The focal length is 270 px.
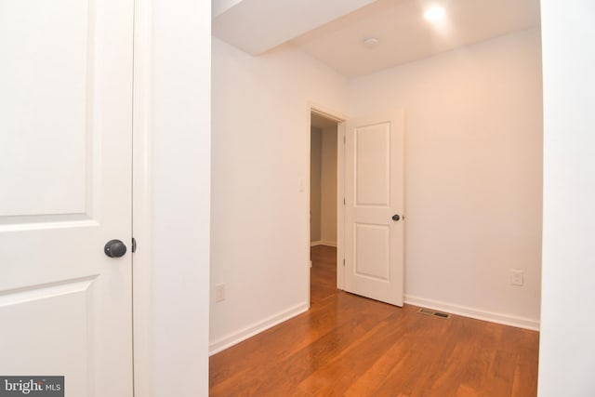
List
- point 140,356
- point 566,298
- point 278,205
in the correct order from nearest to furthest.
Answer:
point 566,298, point 140,356, point 278,205

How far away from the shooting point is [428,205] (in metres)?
2.89

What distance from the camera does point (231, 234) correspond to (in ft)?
6.97

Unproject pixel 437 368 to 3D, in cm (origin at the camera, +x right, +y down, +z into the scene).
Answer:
(92, 112, 181)

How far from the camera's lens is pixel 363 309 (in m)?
2.79

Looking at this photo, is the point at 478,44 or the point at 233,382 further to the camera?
the point at 478,44

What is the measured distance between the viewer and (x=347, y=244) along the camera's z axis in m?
3.31

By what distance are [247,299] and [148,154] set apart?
1.53 metres

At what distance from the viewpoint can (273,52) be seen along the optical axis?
7.99 ft

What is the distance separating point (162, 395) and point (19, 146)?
107 centimetres

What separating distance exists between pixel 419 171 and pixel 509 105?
36.7 inches

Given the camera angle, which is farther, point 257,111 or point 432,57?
point 432,57

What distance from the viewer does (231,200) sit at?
2131 mm

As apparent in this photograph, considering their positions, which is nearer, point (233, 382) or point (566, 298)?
point (566, 298)

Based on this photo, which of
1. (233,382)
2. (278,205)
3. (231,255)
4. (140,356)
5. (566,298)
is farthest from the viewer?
(278,205)

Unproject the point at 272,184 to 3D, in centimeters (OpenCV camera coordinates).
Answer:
(-22, -12, 246)

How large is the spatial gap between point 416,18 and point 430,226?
1919mm

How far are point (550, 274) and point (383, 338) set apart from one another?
5.47ft

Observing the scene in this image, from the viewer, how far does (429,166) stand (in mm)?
2879

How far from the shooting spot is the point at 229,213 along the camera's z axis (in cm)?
212

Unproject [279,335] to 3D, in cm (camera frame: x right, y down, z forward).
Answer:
(-15, 112, 226)

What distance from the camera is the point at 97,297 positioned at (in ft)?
3.36

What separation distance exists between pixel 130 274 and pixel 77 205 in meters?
0.32
